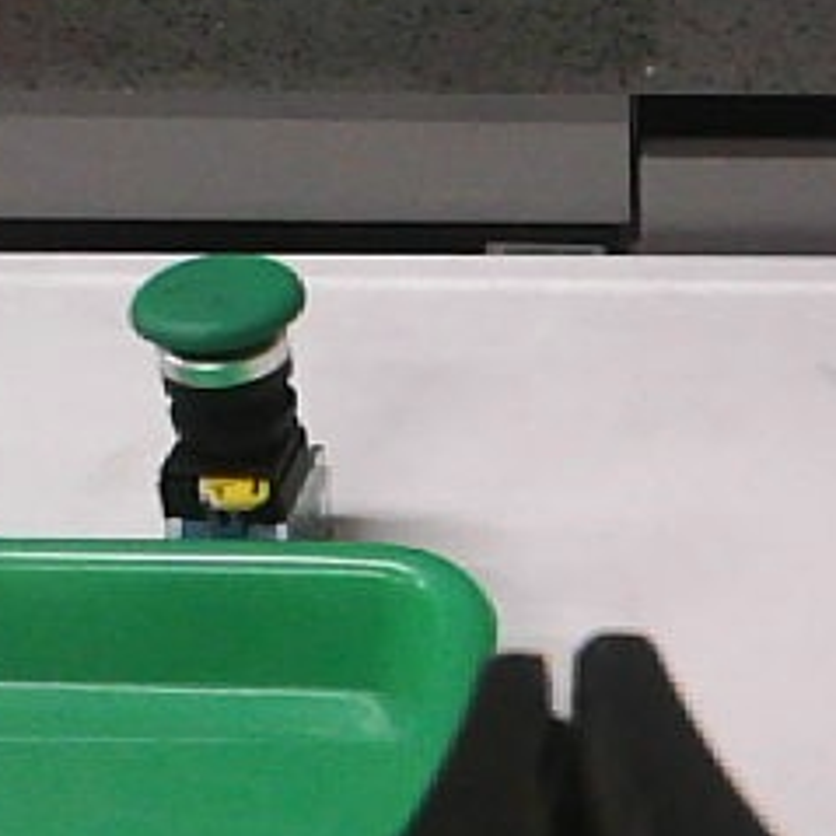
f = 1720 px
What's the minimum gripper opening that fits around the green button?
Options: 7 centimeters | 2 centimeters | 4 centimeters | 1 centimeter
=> 4 centimeters
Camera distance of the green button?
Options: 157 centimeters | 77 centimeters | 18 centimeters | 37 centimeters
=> 37 centimeters
